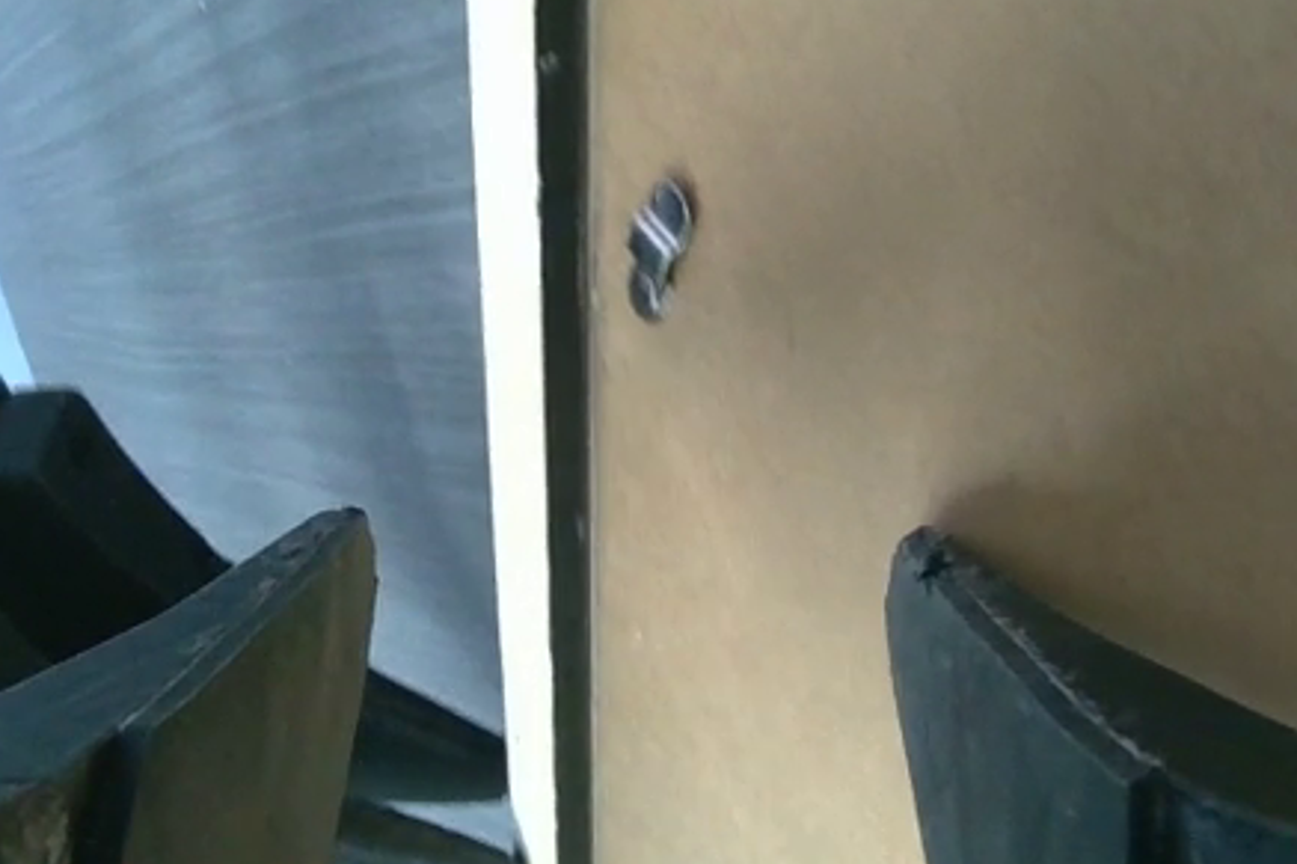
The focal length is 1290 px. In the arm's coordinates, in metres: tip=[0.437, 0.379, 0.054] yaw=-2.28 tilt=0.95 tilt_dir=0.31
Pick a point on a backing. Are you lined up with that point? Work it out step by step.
Backing: pixel (1250, 114)
Going straight down, the gripper lands at: (802, 474)
Gap right in the picture ≈ 0.050 m
Gap up in the picture ≈ 0.056 m
Picture right, in the arm's axes = (cos(yaw), sin(yaw)) = (cos(-2.28), sin(-2.28)) = (-0.651, -0.759)
Picture up, in the arm's axes = (-sin(yaw), cos(yaw)) = (0.759, -0.651)
Move = gap right × picture right + gap up × picture up = 0.050 × (-0.651, -0.759) + 0.056 × (0.759, -0.651) = (0.010, -0.074) m
New position = tip + move = (0.437, 0.379) + (0.010, -0.074) = (0.447, 0.305) m
Length of the move = √(0.010² + (-0.074)²) = 0.075 m
Lined up (within 0.02 m)? 0.075 ≥ 0.02, so no
